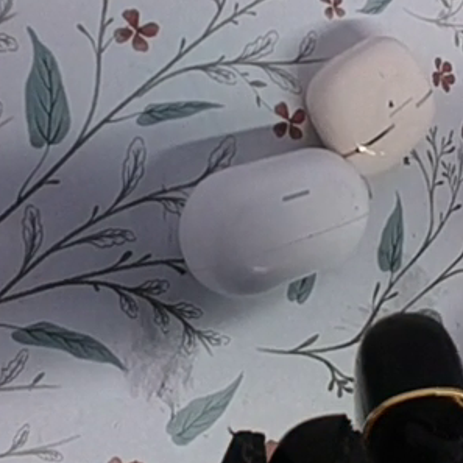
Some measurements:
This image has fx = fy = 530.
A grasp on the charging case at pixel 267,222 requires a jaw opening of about 3.7 cm.
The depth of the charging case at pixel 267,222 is 15.2 cm.
